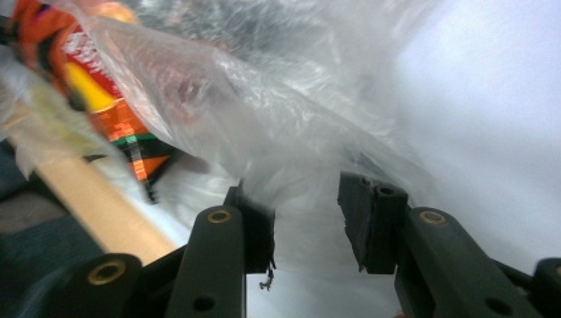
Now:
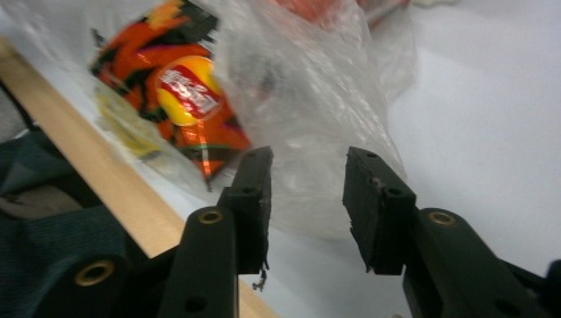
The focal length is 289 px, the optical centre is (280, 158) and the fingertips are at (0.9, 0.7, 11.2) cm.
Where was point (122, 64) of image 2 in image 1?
[25, 36]
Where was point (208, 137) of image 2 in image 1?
[134, 124]
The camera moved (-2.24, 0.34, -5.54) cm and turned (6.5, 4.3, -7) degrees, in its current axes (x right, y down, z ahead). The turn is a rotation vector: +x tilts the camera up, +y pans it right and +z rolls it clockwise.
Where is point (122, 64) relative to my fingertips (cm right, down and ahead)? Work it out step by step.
In image 1: (25, 36)
Lens distortion: small
Corrected for the turn = (25, 36) rotated by (-6.5, -4.3, 7) degrees = (13, 35)
Parallax in x = 13 − 122 = -109 px
Pixels from centre = 13 − 280 = -267 px
Depth = (focal length × move right − pixels from centre × move ahead) ÷ parallax = (289 × (-2.24) − (-267) × (-5.54)) ÷ (-109) = (-647.36 − 1479.18) ÷ (-109) = -2126.54 ÷ (-109) = 19.5 cm
Right of the camera ≈ -10.8 cm
Down from the camera ≈ -6.4 cm
Offset = (right, down, depth) − fingertips = (-10.8, -6.4, 19.5) − (0.9, 0.7, 11.2) = (-11.7, -7.1, 8.3) cm
Would closing now pinch that exact spot? no
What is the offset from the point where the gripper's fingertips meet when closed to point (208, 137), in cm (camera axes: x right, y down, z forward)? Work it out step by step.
In image 1: (134, 124)
Lens distortion: small
Corrected for the turn = (134, 124) rotated by (-6.5, -4.3, 7) degrees = (111, 137)
Parallax in x = 111 − 208 = -97 px
Pixels from centre = 111 − 280 = -169 px
Depth = (focal length × move right − pixels from centre × move ahead) ÷ parallax = (289 × (-2.24) − (-169) × (-5.54)) ÷ (-97) = (-647.36 − 936.26) ÷ (-97) = -1583.62 ÷ (-97) = 16.3 cm
Right of the camera = (x − centre x) × depth ÷ focal length = (208 − 280) × 16.3 ÷ 289 = -4.1 cm
Down from the camera = (y − centre y) × depth ÷ focal length = (137 − 158) × 16.3 ÷ 289 = -1.2 cm
Offset = (right, down, depth) − fingertips = (-4.1, -1.2, 16.3) − (0.9, 0.7, 11.2) = (-5.0, -1.9, 5.1) cm
Would closing now pinch that exact spot? no
